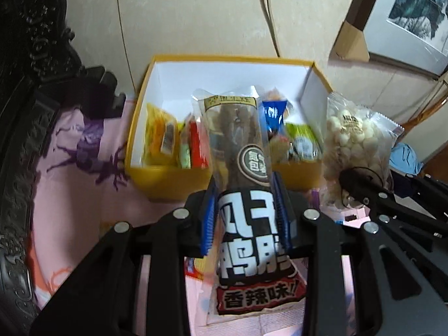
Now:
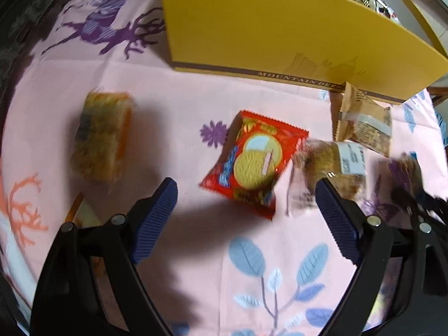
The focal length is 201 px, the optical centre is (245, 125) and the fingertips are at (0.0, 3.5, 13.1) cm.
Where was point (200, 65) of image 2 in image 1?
[169, 199]
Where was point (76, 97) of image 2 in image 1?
[87, 219]
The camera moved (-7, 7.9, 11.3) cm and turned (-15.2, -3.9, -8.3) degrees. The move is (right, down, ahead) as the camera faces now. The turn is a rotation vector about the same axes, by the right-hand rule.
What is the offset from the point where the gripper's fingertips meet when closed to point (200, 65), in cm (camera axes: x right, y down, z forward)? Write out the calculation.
Same point in image 1: (169, 199)
Lens distortion: too large to triangulate
Estimated depth: about 19.1 cm
Right of the camera: about -4.4 cm
Down from the camera: about -6.0 cm
From the fingertips = (right, down, depth) - fingertips = (-4.4, -6.0, 19.1) - (0.0, 3.5, 13.1) = (-4.4, -9.5, 6.0) cm
Between the fingers? no
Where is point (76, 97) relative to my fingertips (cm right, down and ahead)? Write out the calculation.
Same point in image 1: (87, 219)
Lens distortion: too large to triangulate
Estimated depth: about 16.7 cm
Right of the camera: about -19.2 cm
Down from the camera: about -3.2 cm
From the fingertips = (right, down, depth) - fingertips = (-19.2, -3.2, 16.7) - (0.0, 3.5, 13.1) = (-19.2, -6.7, 3.6) cm
Between the fingers? no
